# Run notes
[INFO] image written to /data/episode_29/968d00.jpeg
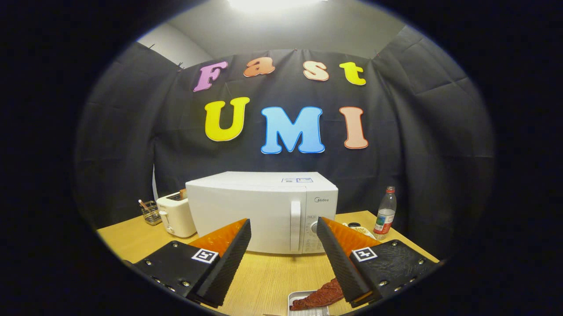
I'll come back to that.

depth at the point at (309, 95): 29.9 in
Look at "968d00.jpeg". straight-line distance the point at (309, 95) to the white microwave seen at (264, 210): 30.3 in
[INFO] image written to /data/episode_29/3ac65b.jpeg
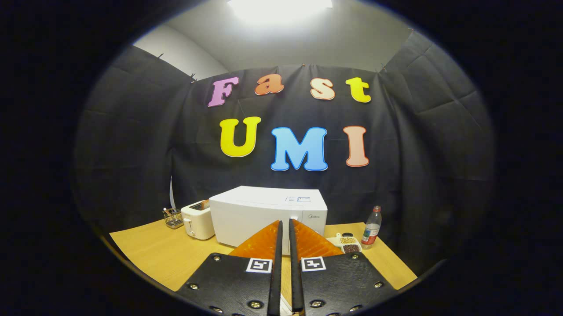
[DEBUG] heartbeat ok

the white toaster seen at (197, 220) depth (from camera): 16.8 in
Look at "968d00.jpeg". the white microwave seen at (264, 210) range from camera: 11.9 in
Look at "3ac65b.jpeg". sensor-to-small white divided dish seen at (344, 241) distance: 19.1 in
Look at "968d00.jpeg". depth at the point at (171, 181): 28.9 in
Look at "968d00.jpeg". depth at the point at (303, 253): 12.1 in
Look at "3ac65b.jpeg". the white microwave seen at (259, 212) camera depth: 15.7 in
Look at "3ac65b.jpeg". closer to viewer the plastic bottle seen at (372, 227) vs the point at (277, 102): the plastic bottle seen at (372, 227)
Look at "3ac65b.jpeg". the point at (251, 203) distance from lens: 16.6 in
